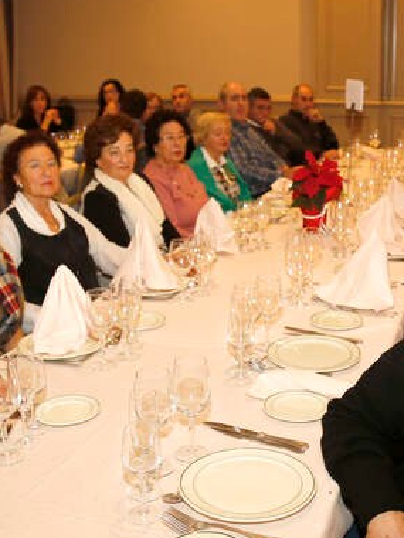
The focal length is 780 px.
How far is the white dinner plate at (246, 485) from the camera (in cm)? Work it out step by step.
Edge pixels: (177, 487), (317, 487)
True span ≈ 29.3 cm
Apparent span = 317 − 177 = 140 px
Distance from the camera = focal length × true span / apparent span = 780 × 29.3 / 140 = 163.2 cm
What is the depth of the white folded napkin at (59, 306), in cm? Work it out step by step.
Edge pixels: (73, 273), (39, 356)
True span ≈ 27.0 cm
Apparent span = √((73 − 39)² + (356 − 273)²) = 90 px
Distance from the camera = focal length × true span / apparent span = 780 × 27.0 / 90 = 234.0 cm
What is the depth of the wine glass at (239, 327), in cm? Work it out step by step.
Edge pixels: (243, 284), (238, 380)
True span ≈ 27.5 cm
Apparent span = √((243 − 238)² + (380 − 284)²) = 96 px
Distance from the camera = focal length × true span / apparent span = 780 × 27.5 / 96 = 223.4 cm
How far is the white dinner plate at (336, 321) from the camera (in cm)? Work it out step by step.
Edge pixels: (310, 318), (363, 323)
True span ≈ 18.4 cm
Apparent span = √((363 − 310)² + (323 − 318)²) = 53 px
Distance from the camera = focal length × true span / apparent span = 780 × 18.4 / 53 = 270.8 cm
